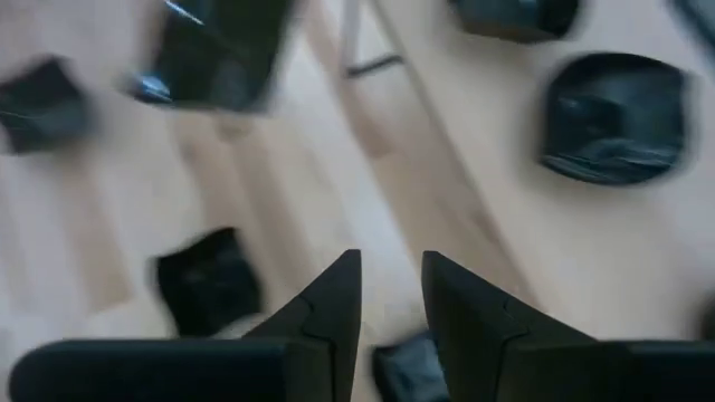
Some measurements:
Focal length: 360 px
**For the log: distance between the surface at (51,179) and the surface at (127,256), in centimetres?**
They're about 11.8 centimetres apart.

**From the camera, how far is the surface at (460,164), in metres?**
The camera is 0.237 metres from the surface at (460,164).

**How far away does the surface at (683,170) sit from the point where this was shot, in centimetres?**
Roughly 23.5 centimetres.

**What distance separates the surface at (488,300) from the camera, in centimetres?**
7.2 centimetres or so.

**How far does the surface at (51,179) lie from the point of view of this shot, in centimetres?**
About 36.9 centimetres.

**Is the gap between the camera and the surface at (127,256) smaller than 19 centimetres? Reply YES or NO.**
NO

